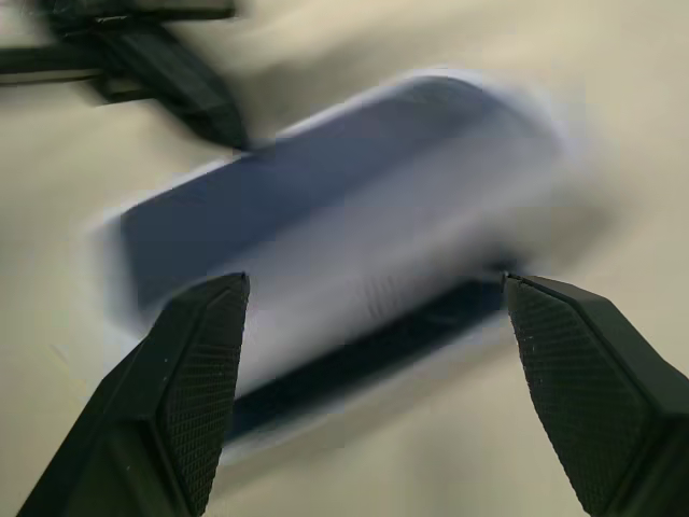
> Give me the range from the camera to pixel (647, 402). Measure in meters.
I'd estimate 0.058 m.
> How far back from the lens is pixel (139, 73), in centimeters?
It's about 18.4 cm away.
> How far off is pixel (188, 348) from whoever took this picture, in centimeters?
Its depth is about 6.6 cm.
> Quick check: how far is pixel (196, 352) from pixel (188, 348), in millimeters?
Around 2 mm, point to point.
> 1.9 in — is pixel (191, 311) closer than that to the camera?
no
